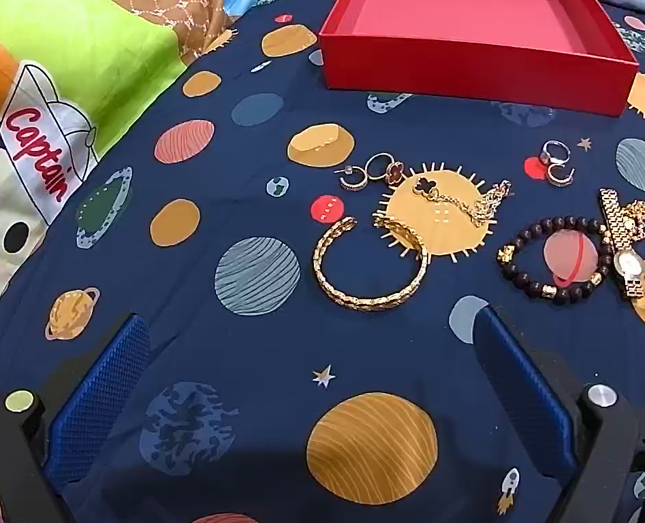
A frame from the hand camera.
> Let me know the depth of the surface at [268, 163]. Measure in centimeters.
Estimated at 27.2 centimeters.
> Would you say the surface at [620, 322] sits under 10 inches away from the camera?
yes
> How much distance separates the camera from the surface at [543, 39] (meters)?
Roughly 0.316 meters from the viewpoint.
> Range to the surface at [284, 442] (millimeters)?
Roughly 177 millimeters from the viewpoint.
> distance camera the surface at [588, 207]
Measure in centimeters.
Looks like 22.0 centimeters.
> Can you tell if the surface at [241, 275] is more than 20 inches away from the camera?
no
